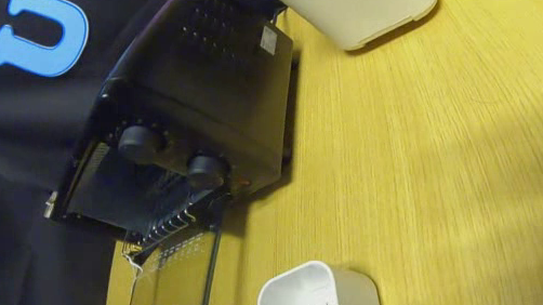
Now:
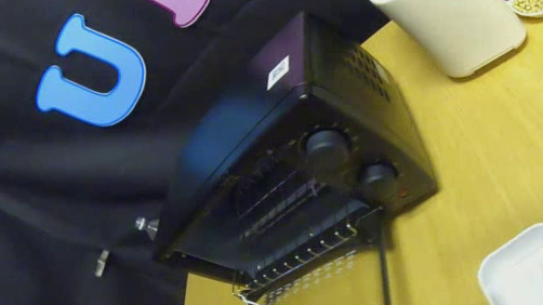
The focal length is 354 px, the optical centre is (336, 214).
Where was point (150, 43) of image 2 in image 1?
[93, 0]
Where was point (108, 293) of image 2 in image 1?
[55, 235]
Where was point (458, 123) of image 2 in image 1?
[331, 104]
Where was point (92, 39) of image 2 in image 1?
[40, 0]
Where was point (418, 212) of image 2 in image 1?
[270, 200]
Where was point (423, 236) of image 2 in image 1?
[268, 227]
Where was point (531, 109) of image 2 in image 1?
[404, 97]
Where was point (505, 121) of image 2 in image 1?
[372, 109]
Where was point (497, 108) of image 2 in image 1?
[371, 91]
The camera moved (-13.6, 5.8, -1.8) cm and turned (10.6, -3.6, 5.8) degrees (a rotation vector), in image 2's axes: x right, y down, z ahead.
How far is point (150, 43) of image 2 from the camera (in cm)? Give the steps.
Match in image 1: (93, 0)
Lens distortion: too large to triangulate
Depth ≈ 64.6 cm
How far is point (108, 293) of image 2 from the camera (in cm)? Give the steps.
Match in image 1: (55, 235)
Lens distortion: too large to triangulate
Depth ≈ 94.0 cm
